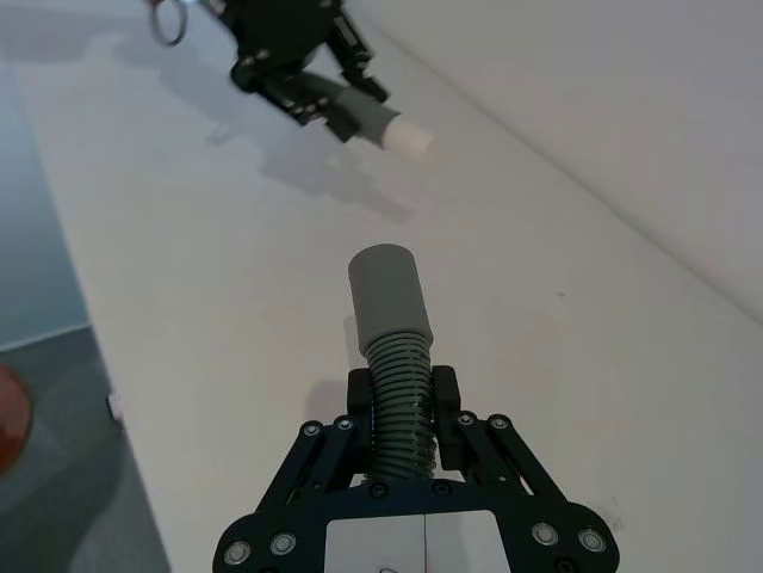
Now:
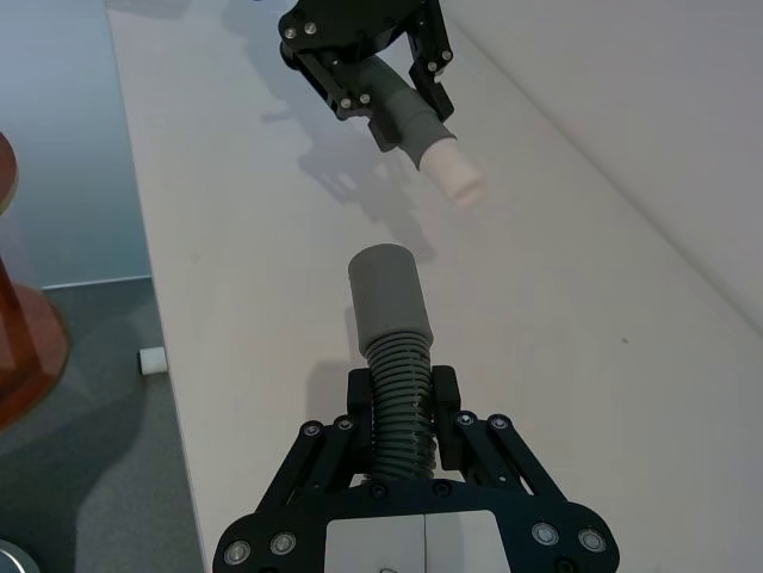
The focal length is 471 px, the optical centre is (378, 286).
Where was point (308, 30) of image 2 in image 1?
moved
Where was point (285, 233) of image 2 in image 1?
[219, 251]
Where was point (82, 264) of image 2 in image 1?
[33, 317]
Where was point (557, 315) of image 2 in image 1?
[492, 287]
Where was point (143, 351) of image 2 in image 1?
[111, 396]
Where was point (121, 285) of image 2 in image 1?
[78, 333]
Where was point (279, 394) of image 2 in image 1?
[232, 406]
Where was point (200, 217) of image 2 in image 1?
[132, 249]
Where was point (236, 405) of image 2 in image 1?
[191, 423]
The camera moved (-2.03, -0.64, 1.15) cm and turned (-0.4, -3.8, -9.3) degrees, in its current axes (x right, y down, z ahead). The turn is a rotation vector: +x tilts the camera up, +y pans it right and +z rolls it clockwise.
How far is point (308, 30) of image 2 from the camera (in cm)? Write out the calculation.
In image 1: it moved, so can't triangulate
Depth ≈ 21.4 cm
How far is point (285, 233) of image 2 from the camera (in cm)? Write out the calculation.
In image 1: (219, 251)
Lens distortion: small
Corrected for the turn = (219, 251) rotated by (0.4, 3.8, 9.3) degrees = (261, 226)
Shift in x = 261 - 285 = -24 px
Pixels from centre = 261 - 378 = -117 px
Depth = (focal length * move right - pixels from centre * move ahead) / shift = (471 * (-2.03) - (-117) * 1.15) / (-24) = (-956.13 - (-134.55)) / (-24) = -821.58 / (-24) = 34.2 cm
